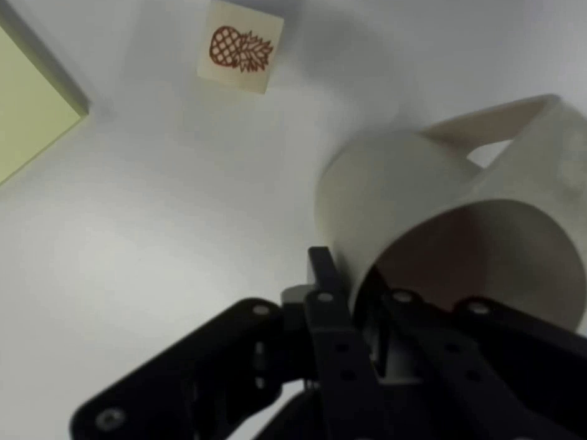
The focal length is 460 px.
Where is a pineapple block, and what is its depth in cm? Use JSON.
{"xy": [244, 30], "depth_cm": 18.0}
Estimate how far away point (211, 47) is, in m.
0.183
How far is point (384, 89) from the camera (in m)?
0.221
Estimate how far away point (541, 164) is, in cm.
14.9
